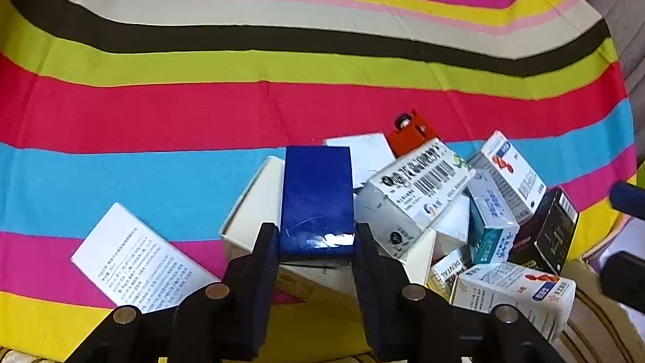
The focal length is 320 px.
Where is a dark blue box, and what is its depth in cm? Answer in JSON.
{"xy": [316, 197], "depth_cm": 12.1}
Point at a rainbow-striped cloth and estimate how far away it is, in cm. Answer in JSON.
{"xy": [166, 26], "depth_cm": 27.3}
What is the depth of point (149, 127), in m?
0.209
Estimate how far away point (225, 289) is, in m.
0.078
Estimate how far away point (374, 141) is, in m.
0.186
